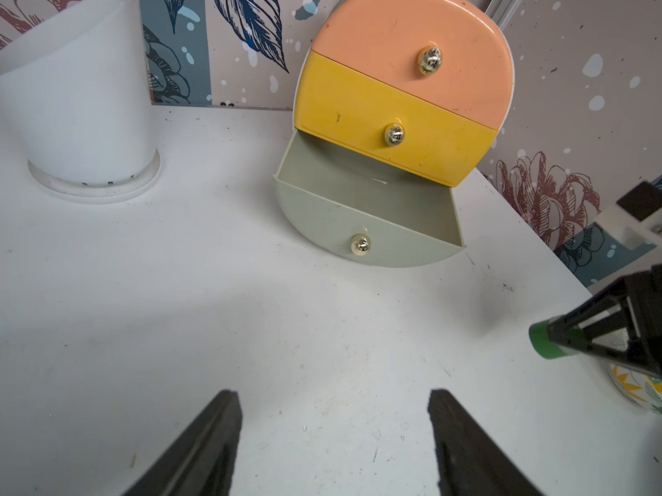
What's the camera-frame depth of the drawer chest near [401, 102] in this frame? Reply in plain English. The scene depth at the drawer chest near [401, 102] is 30.6cm.
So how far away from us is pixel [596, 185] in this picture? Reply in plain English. In this image, the depth of pixel [596, 185] is roughly 52.3cm.
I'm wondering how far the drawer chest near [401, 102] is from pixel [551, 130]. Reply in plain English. Straight-line distance, pixel [551, 130] to the drawer chest near [401, 102]: 46.0cm.
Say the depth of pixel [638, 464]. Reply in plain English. The distance between the lens and pixel [638, 464] is 33.5cm.
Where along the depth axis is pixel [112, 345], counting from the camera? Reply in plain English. Along the camera's viewing axis, pixel [112, 345] is 24.3cm out.
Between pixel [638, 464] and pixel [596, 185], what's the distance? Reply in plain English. The Euclidean distance from pixel [638, 464] to pixel [596, 185] measures 41.9cm.
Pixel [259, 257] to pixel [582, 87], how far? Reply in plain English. Measured in 3D, the distance from pixel [259, 257] to pixel [582, 87] is 64.6cm.
